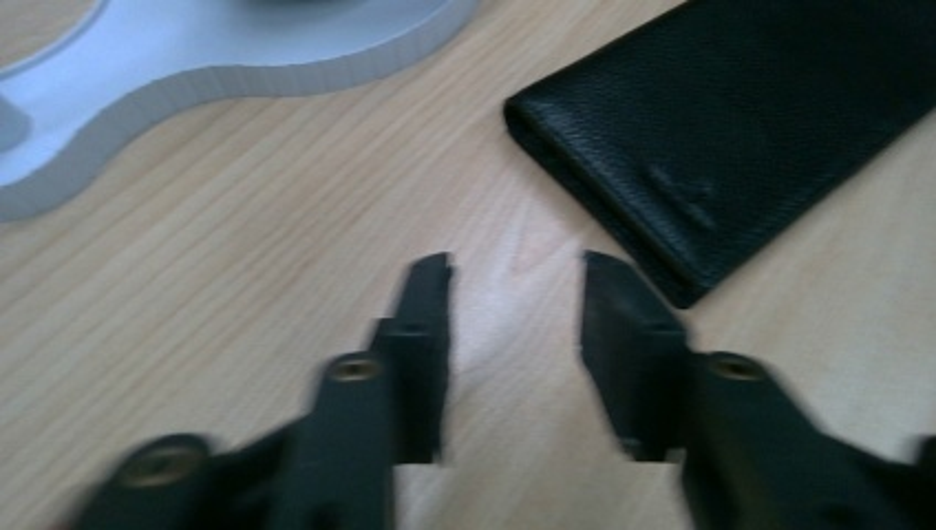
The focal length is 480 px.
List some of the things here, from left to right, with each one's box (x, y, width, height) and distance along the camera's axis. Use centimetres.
- gray plastic part: [0, 0, 477, 221]; 18.2 cm
- black leather wallet: [503, 0, 433, 307]; 16.3 cm

